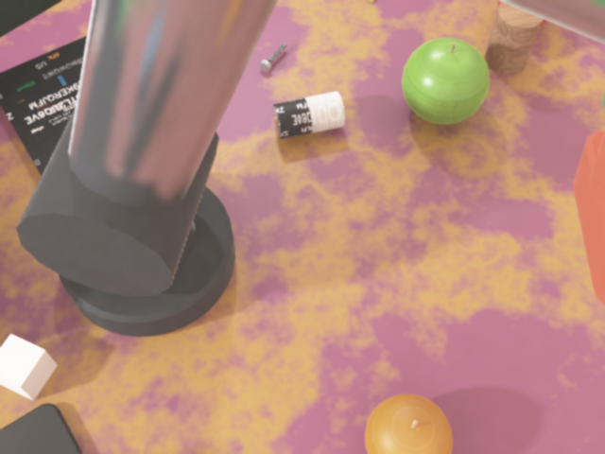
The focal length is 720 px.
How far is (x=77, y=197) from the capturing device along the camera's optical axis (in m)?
0.452

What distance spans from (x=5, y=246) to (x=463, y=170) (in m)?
0.409

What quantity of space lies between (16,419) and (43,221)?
175mm

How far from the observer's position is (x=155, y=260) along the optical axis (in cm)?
47.2

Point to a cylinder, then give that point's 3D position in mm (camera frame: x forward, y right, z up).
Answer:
(511,40), at (680, 197, 176)

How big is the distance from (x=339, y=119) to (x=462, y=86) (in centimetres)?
11.3

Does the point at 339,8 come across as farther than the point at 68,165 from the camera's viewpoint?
Yes

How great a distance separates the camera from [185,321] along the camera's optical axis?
1.861 feet

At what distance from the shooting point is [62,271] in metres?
0.520

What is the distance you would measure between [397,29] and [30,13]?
0.588 m

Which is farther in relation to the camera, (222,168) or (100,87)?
(222,168)

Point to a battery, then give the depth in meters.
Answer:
(309, 114), 0.654 meters

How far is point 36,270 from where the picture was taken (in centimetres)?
60.5

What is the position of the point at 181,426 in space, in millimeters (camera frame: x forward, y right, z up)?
(536, -90, -148)

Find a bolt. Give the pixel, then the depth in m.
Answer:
[267, 63], 0.712 m

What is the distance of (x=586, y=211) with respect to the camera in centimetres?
43.7

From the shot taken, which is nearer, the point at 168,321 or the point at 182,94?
the point at 182,94

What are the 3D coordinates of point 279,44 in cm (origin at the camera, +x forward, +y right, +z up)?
(74.1, -2.4, 18.7)

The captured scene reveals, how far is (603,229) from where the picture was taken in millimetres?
403

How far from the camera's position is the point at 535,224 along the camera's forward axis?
0.627 metres

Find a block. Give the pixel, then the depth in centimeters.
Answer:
(25,367), 52.8 centimeters
